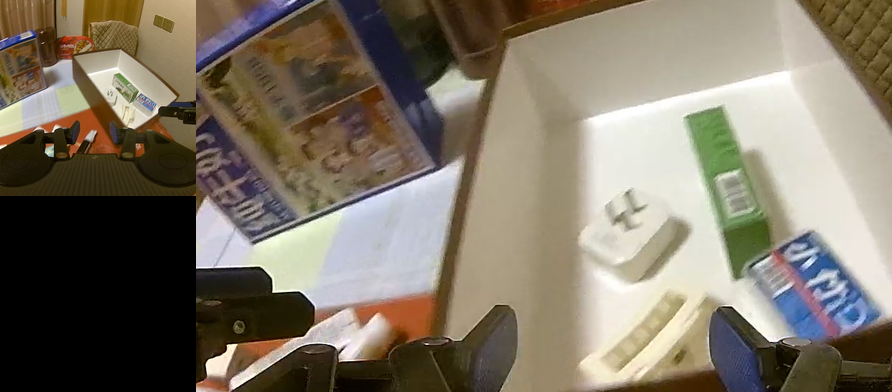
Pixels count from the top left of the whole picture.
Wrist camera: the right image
Looking through the camera, the green carton seen at column 730, row 188 is about 32.7 cm away.
In reality, the white plug adapter seen at column 633, row 232 is 6.3 cm wide.
From the viewpoint of this photo, the white plug adapter seen at column 633, row 232 is 36.3 cm away.
In this image, the depth of the white ribbed clip seen at column 651, row 339 is roughly 31.5 cm.
Comparing the blue packet seen at column 815, row 285 with the tall blue cereal box seen at column 293, row 125, the nearer to the camera is the blue packet.
